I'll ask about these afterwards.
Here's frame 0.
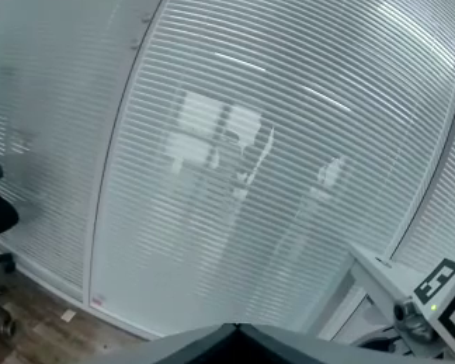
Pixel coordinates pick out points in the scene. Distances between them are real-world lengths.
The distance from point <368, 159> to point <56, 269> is 136 centimetres.
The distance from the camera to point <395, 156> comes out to 63 centimetres.
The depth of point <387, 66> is 60 centimetres.
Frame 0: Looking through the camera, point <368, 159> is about 64 centimetres away.
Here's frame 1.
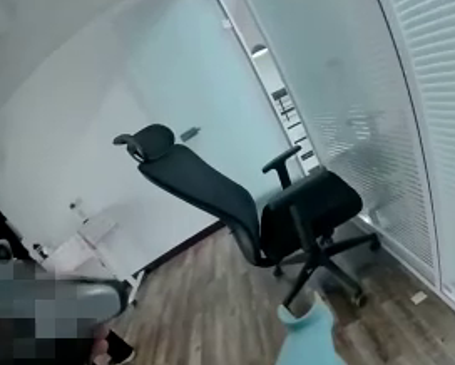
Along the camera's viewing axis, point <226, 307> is 152 centimetres out.
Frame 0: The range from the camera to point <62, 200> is 73 centimetres.
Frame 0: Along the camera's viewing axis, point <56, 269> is 78 centimetres out.
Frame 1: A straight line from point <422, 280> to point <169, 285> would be 214 centimetres long.
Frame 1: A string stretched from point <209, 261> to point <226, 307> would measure 78 centimetres.
